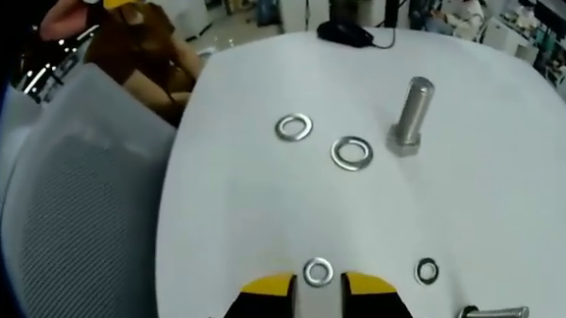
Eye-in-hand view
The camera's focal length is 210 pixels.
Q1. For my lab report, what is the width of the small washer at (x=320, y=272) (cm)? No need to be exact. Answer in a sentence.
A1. For the small washer at (x=320, y=272), the width is 2 cm.

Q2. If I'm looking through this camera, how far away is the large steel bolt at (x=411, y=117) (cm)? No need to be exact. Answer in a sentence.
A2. Relative to the camera, the large steel bolt at (x=411, y=117) sits at a depth of 14 cm.

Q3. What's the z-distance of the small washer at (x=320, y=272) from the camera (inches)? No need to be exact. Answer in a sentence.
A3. From the lens, the small washer at (x=320, y=272) is about 5 in away.

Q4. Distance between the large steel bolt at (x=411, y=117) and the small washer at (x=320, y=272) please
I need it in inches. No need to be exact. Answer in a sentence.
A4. A straight line from the large steel bolt at (x=411, y=117) to the small washer at (x=320, y=272) would be 5 in long.

